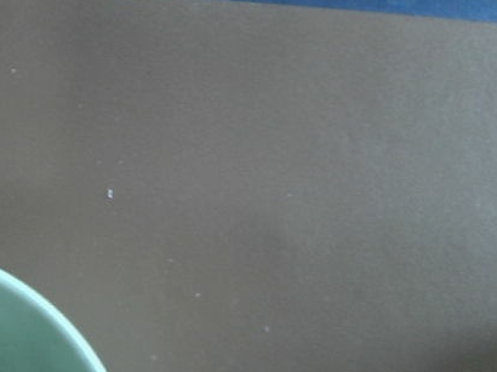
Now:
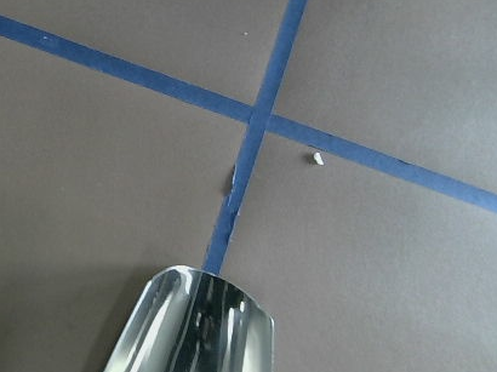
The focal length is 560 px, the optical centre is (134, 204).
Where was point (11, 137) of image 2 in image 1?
[383, 146]
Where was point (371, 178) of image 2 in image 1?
out of view
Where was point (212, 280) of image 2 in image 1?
out of view
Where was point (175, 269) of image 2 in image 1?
out of view
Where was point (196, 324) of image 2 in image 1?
out of view
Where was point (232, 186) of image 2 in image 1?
out of view
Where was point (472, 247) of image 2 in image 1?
out of view
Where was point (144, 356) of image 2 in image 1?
out of view
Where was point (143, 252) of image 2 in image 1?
out of view
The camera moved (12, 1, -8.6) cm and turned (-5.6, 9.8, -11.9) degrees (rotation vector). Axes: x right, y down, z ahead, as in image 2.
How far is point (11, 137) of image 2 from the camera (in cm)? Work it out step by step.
Same point in image 1: (383, 146)
Lens distortion: small
With the camera's turn undone = (383, 146) rotated by (5.6, -9.8, 11.9) degrees = (289, 136)
Parallax in x = 289 - 11 = 278 px
Pixels from centre = 289 - 134 = 155 px
Depth = (focal length · move right - pixels from centre · move ahead) / parallax = (560 · 12 - 155 · (-8.6)) / 278 = (6720 - (-1333)) / 278 = 8053 / 278 = 29.0 cm
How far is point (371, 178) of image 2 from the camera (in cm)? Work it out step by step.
Same point in image 1: out of view, so can't triangulate
Depth ≈ 31.5 cm
